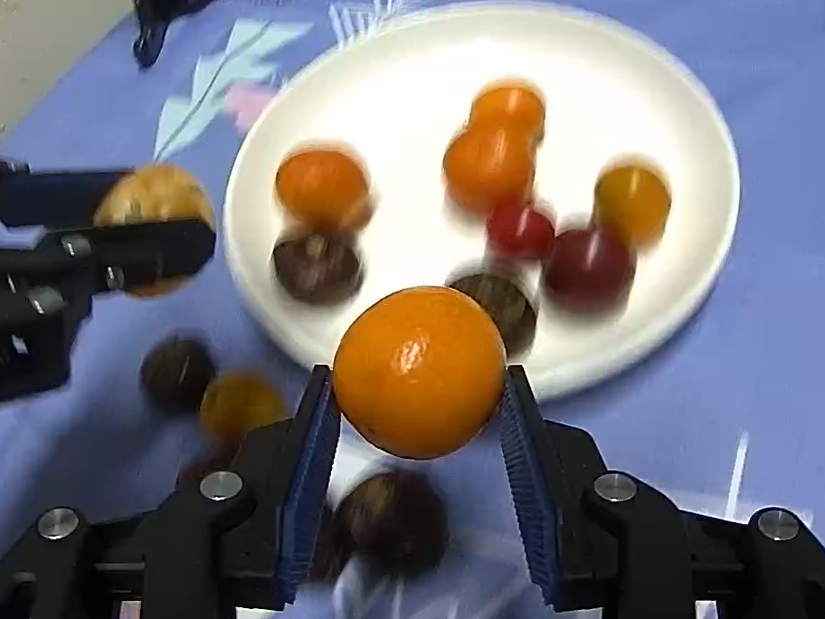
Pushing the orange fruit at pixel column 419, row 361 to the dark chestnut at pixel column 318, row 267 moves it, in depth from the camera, farther
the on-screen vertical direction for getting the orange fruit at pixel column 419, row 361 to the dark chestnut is up
